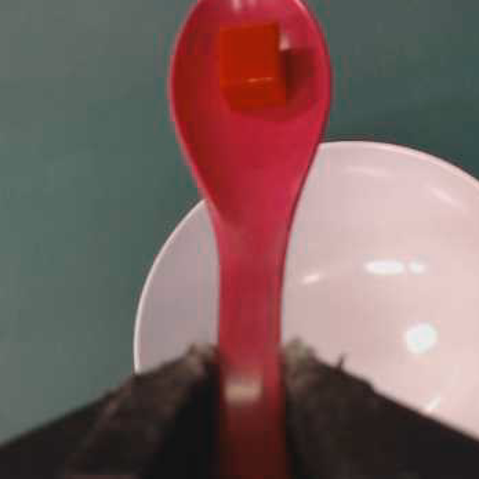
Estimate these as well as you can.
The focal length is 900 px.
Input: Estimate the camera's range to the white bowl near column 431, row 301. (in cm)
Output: It's about 37 cm away.
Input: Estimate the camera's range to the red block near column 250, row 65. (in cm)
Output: It's about 17 cm away.
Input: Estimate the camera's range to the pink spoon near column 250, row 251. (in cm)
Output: It's about 16 cm away.
